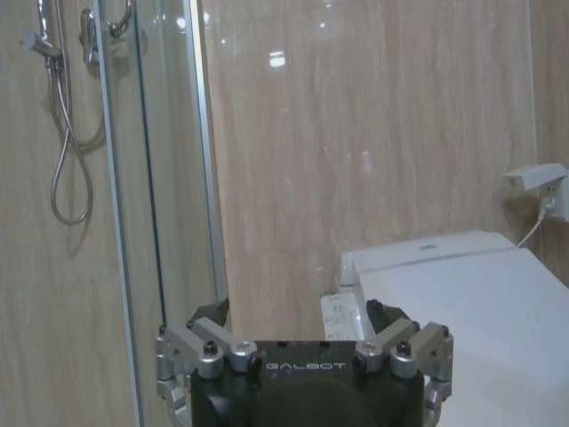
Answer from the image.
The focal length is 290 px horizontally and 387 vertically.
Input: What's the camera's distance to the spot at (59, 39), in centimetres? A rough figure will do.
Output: Close to 98 centimetres.
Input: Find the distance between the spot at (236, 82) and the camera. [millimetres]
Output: That's 995 millimetres.
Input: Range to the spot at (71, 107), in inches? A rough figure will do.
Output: 39 inches from the camera.
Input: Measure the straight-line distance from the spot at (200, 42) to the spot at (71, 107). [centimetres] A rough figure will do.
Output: Roughly 48 centimetres.
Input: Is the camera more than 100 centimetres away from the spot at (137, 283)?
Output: no
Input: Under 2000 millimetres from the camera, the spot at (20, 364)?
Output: yes
